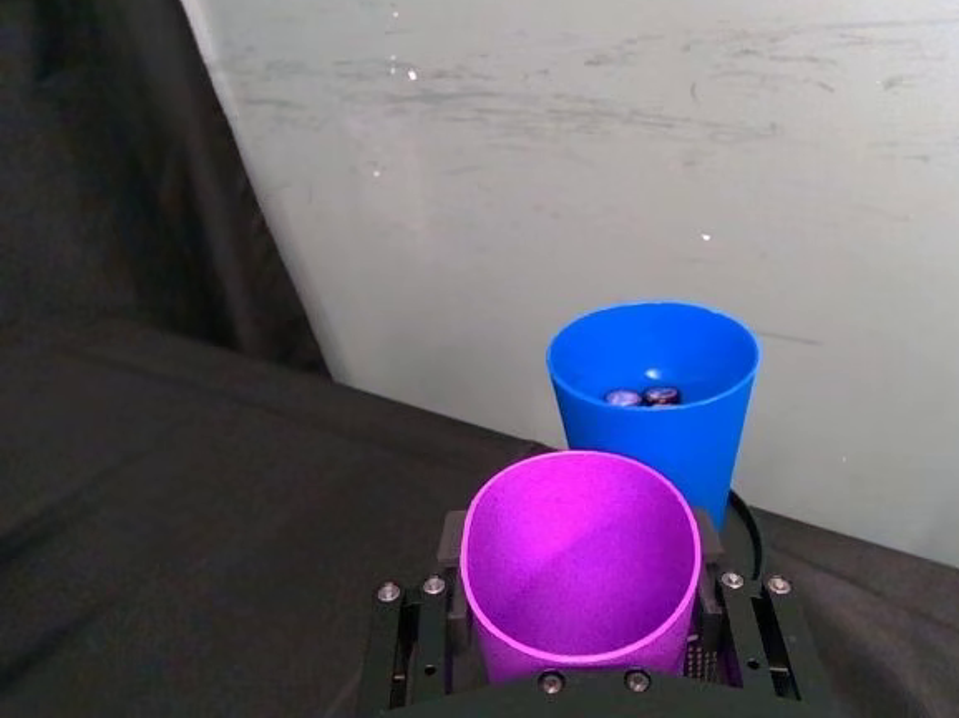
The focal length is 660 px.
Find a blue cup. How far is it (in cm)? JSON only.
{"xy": [666, 344], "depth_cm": 22.7}
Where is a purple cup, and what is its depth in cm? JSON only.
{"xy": [581, 544], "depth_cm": 16.5}
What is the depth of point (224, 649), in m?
0.323
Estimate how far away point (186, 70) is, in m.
0.757
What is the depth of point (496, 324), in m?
0.798
